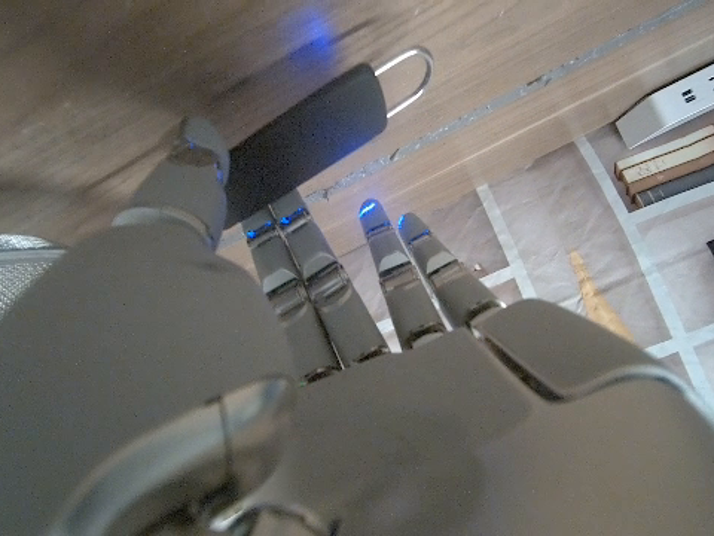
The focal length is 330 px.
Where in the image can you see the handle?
(305, 133)

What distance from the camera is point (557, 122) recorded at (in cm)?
36.4

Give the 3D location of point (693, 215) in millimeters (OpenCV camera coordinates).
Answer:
(471, -68, 456)

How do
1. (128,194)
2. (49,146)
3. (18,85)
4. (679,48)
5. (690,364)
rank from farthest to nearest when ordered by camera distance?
(690,364) → (679,48) → (128,194) → (49,146) → (18,85)

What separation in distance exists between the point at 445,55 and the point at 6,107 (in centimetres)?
17.1

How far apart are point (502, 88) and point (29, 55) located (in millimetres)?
240

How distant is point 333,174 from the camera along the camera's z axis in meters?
0.24

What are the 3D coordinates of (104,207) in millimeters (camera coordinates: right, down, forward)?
(-120, -26, 162)

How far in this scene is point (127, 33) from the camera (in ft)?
0.32

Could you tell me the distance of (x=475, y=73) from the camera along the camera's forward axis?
0.20m

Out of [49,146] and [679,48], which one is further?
[679,48]

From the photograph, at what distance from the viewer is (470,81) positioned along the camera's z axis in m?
0.20

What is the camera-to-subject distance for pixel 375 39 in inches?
5.40

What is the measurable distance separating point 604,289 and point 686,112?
0.22 metres

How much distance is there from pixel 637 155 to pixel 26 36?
2.094 feet

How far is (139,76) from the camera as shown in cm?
10.9

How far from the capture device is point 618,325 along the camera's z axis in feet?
1.46

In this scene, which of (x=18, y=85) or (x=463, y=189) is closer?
(x=18, y=85)
